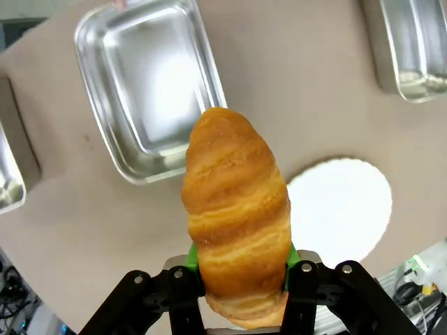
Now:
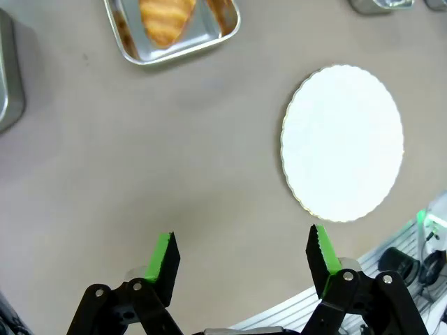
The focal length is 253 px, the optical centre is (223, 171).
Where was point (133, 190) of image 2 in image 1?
[136, 246]
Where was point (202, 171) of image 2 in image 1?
hidden
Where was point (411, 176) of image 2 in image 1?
[390, 243]
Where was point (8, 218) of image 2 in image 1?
[37, 249]
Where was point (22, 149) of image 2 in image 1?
[42, 205]
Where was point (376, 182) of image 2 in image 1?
[349, 253]
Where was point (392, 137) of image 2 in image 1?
[377, 218]
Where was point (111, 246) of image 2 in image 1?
[120, 277]
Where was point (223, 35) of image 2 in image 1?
hidden
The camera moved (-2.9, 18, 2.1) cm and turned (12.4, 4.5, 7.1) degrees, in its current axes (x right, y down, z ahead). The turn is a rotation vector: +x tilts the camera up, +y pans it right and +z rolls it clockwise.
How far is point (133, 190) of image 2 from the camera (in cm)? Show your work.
In image 1: (136, 246)
Lens distortion: too large to triangulate
Depth by eye ≈ 29.0 cm
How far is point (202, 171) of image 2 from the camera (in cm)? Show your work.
In image 1: hidden, so can't triangulate
Depth by eye ≈ 30.2 cm
